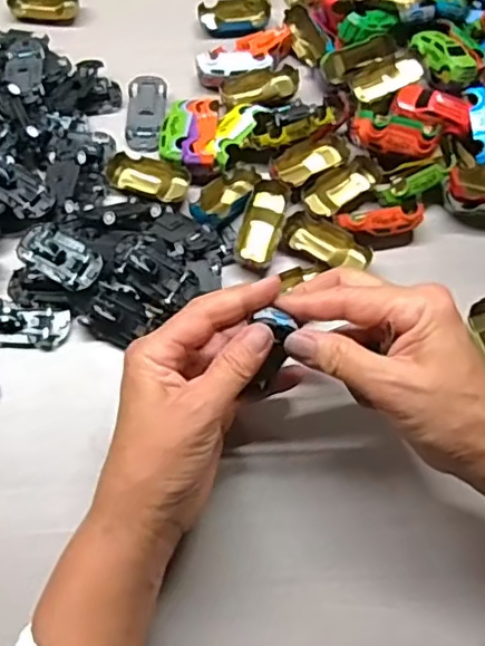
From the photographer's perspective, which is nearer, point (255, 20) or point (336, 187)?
point (336, 187)

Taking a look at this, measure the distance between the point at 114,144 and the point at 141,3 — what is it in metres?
0.176

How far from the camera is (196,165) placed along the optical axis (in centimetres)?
47.1

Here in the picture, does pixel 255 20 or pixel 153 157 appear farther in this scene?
pixel 255 20

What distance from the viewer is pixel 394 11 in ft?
1.740

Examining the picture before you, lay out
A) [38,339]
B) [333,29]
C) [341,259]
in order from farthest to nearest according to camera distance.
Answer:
[333,29] → [341,259] → [38,339]

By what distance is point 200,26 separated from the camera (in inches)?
21.55

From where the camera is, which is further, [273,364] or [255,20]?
[255,20]

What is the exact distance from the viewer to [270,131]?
492 mm

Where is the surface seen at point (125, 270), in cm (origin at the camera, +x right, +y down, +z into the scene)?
(-7.9, -3.6, 43.2)

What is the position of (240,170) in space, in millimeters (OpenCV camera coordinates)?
(-2, -118, 489)

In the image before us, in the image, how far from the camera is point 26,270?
0.432 m

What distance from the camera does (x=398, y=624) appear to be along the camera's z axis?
0.384m

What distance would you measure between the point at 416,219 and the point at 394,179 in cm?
4.9

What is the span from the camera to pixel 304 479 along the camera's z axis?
1.340ft

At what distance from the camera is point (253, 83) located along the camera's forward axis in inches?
20.74

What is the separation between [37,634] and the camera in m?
0.311

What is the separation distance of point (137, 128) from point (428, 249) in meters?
0.242

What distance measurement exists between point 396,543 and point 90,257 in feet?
0.833

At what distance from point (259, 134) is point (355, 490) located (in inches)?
10.34

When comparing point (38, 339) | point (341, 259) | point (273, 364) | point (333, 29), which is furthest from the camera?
point (333, 29)

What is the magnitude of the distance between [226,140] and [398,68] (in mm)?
169

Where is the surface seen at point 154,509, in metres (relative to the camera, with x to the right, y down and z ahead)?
(-0.042, 0.087, 0.315)
